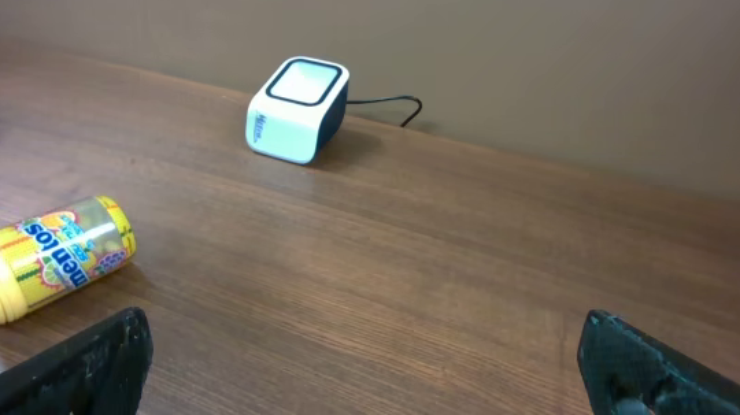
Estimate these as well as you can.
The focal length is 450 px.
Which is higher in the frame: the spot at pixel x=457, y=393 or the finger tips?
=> the finger tips
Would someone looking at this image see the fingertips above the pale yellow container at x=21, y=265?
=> no
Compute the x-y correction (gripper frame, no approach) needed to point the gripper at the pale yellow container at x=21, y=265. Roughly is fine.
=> 21cm to the left and 10cm down
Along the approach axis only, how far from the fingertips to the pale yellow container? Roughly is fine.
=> 15cm
